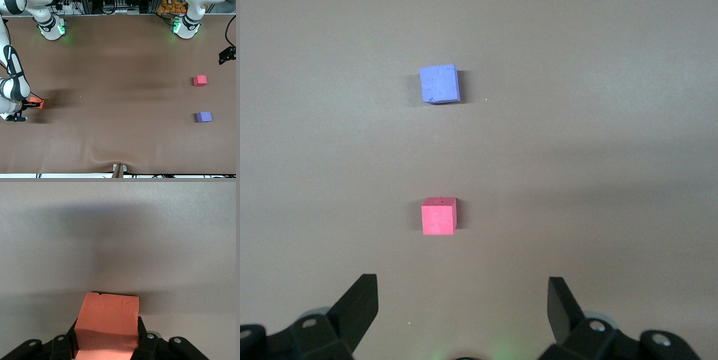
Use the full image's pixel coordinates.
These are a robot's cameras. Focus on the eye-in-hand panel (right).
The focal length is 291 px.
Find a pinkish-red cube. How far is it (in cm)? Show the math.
Pixel: (438, 217)
Opposite edges: (438, 197), (438, 234)
Apparent size = 234 - 197 = 37 px
True size: about 7.6 cm
Depth = focal length * true size / apparent size = 291 * 7.6 / 37 = 59.8 cm
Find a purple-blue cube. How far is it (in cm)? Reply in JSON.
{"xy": [440, 83], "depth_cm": 50.0}
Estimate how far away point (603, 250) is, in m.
0.62
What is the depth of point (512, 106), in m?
0.56
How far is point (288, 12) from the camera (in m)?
0.53
